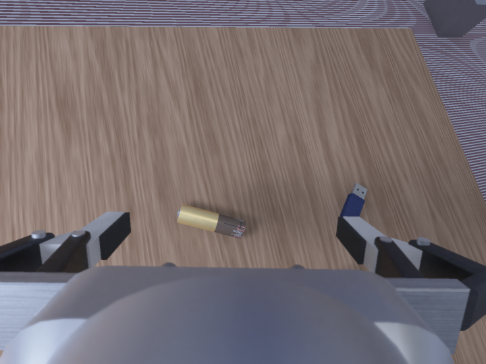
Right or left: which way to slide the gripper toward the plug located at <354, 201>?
The plug located at <354, 201>? right.

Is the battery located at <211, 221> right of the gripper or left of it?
My answer: left.

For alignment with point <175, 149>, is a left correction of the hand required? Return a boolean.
True

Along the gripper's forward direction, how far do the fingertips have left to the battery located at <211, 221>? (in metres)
0.064 metres more.

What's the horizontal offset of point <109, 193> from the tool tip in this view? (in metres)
Best guess: 0.093 metres left.

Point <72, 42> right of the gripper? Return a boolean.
False

